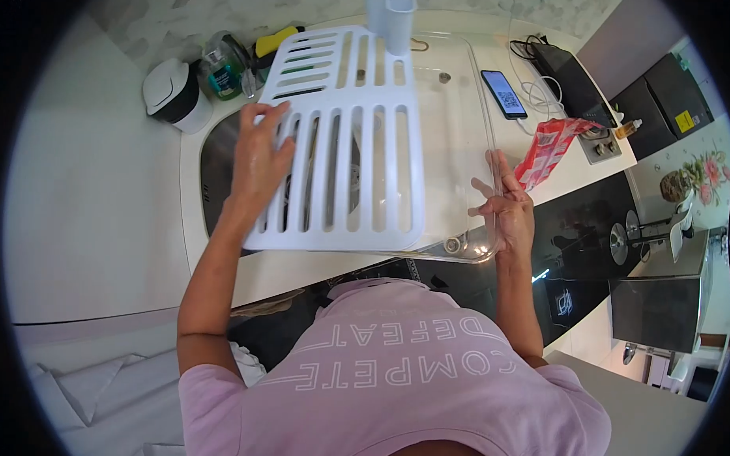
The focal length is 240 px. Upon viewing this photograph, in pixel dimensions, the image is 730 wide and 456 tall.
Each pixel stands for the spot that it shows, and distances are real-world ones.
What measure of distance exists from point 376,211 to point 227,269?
0.611ft

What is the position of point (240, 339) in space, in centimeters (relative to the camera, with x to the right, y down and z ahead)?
(-76.0, 66.2, 121.7)

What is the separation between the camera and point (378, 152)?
10.69 inches

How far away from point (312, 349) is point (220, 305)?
0.140 metres

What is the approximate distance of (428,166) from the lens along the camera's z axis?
1.546ft

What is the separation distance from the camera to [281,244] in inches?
10.51

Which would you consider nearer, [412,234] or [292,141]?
[412,234]

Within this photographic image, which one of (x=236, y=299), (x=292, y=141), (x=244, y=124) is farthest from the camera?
(x=236, y=299)

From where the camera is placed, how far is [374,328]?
224 mm

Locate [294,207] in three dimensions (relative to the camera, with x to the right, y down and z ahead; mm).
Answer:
(-82, -25, 274)

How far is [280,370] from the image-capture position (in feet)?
0.610

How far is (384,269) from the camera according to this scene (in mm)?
1276

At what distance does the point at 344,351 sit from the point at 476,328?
0.428 ft

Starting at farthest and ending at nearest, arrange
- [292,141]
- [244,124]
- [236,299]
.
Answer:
1. [236,299]
2. [292,141]
3. [244,124]

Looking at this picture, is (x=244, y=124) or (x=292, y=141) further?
(x=292, y=141)

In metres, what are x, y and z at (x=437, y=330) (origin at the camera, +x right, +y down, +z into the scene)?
(0.069, 0.099, 0.211)

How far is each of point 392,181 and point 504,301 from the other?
0.726 ft

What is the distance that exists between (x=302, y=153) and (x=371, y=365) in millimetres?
247

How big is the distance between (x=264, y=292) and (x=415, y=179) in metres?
0.365

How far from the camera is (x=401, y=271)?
4.203ft

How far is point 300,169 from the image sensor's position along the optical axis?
0.922ft

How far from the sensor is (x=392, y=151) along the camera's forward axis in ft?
0.890
